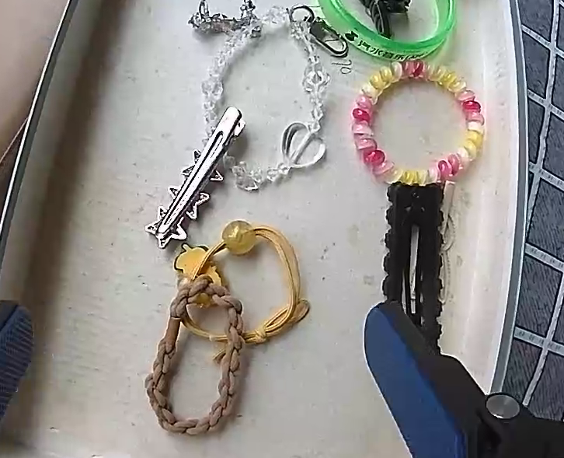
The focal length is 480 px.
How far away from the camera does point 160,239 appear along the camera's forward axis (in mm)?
189

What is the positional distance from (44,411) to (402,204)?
0.592ft

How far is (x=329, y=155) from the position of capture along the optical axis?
212mm

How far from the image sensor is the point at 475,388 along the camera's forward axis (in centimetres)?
8.7

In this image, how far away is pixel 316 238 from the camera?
0.682 feet

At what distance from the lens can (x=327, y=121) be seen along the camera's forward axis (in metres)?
0.214

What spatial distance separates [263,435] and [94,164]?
13.9 centimetres

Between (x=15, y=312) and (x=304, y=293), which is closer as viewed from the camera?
(x=15, y=312)

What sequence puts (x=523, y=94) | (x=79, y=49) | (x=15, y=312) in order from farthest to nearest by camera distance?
(x=523, y=94) > (x=79, y=49) > (x=15, y=312)

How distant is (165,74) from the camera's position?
0.662 ft

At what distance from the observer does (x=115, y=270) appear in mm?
190

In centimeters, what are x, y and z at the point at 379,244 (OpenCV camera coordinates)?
(4.4, 0.7, 21.3)

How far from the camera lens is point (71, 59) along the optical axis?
17.8 centimetres

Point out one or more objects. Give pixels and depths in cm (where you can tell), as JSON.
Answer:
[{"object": "spiky silver clip", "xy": [197, 190], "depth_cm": 19.4}, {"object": "clear bead chain", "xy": [263, 89]}, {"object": "black scalloped snap clip", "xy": [415, 253], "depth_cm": 21.3}, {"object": "tray", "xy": [69, 82], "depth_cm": 18.1}, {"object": "pink-and-yellow coil band", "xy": [419, 124]}, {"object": "yellow cord tie", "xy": [255, 276]}]

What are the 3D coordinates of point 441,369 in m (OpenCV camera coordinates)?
(0.033, 0.029, 0.092)

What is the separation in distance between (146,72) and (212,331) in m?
0.117

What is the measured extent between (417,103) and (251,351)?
5.48 inches

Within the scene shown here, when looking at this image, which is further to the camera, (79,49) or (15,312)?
(79,49)
